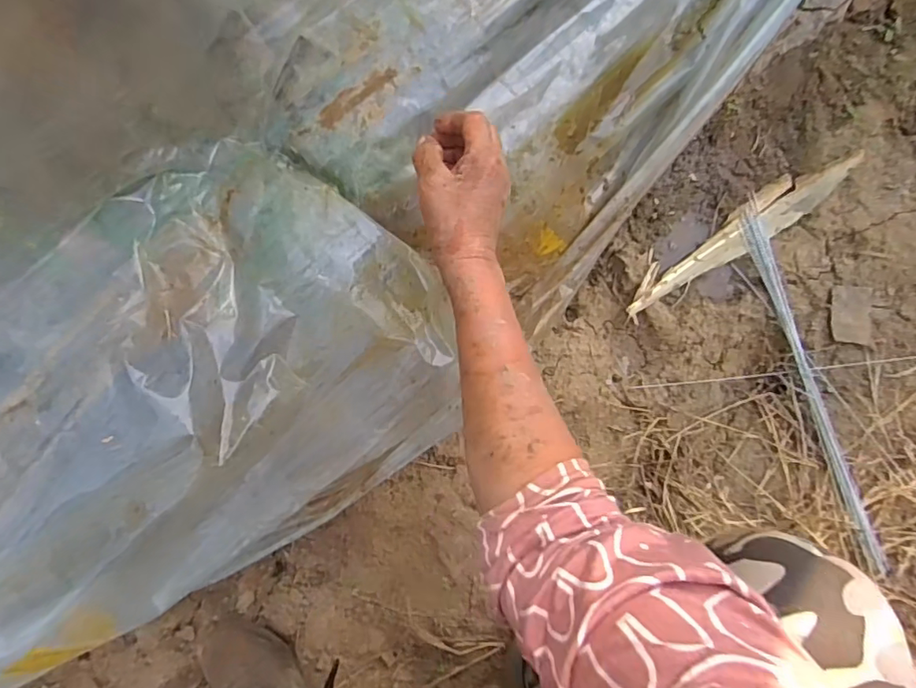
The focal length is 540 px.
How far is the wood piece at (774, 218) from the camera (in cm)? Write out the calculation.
Edge pixels: (635, 294), (863, 153)
True span ≈ 33.6 cm
Apparent span = √((863 − 635)² + (294 − 153)²) = 268 px
Depth = focal length × true span / apparent span = 540 × 33.6 / 268 = 67.7 cm
